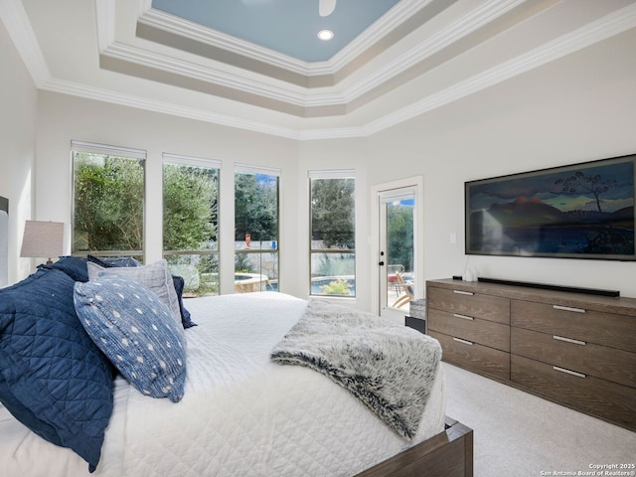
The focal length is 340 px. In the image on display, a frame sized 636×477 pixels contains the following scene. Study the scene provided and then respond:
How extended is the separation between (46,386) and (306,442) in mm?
795

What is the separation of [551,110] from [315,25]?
2196 mm

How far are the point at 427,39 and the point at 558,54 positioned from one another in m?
1.06

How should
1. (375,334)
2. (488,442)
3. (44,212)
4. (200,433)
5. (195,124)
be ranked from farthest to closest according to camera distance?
(195,124) > (44,212) > (488,442) > (375,334) > (200,433)

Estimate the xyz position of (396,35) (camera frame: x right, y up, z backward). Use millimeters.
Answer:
(714, 1860, -3143)

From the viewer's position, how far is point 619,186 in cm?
248

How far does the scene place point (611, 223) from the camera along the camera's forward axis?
2.52 m

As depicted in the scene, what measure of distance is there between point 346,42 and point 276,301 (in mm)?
2658

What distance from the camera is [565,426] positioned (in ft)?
6.97

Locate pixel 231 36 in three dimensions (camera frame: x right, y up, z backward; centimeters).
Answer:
(-85, 197, -334)

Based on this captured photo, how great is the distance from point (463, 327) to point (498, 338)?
1.05 feet

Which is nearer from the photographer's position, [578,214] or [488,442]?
[488,442]

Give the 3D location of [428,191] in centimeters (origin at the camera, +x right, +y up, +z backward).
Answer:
(127, 54, -395)

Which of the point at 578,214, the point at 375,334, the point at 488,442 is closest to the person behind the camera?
the point at 375,334

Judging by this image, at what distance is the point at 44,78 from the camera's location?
3297mm

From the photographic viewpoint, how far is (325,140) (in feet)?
16.4

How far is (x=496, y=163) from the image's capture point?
329 cm

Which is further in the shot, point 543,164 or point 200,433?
point 543,164

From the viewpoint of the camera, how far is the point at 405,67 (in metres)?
3.44

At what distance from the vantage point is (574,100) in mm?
2750

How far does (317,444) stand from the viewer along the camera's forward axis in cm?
120

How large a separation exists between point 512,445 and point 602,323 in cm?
100

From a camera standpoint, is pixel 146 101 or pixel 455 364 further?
pixel 146 101
